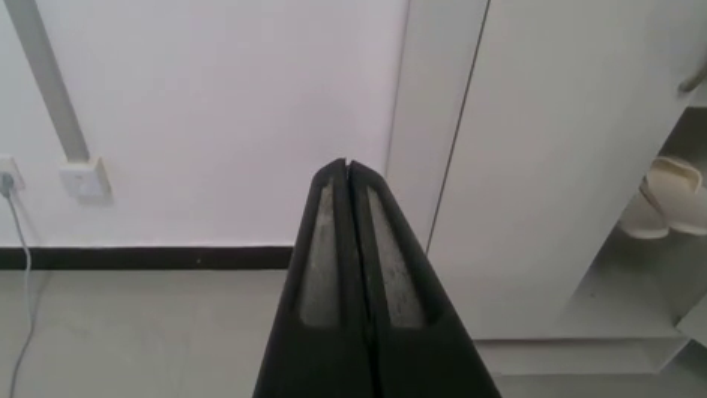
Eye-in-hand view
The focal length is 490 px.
The estimated distance from the white slippers @ (670, 200) to point (246, 95) is 59.4 cm.
Point (75, 343) lies at a distance from point (650, 95) of about 87.6 cm.
The z-distance from the camera to the white slippers @ (670, 200) is 69.3 cm.
